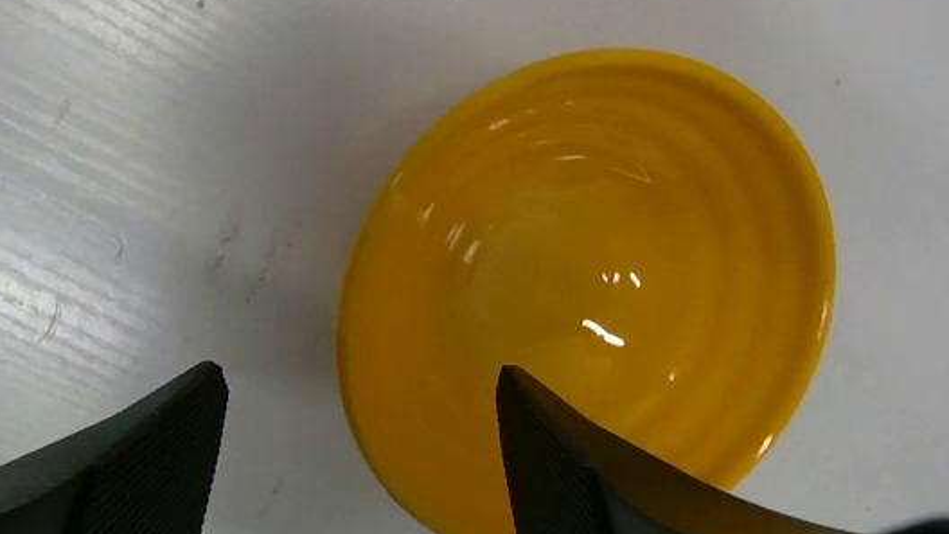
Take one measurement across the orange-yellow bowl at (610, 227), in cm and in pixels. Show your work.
Physical span ≈ 12.2 cm
Edges: (340, 370), (827, 211)
Apparent span = sqrt((827 - 340)^2 + (370 - 211)^2) = 512 px
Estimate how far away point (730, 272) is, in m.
0.19
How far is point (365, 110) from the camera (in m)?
0.18
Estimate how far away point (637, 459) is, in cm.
9.3
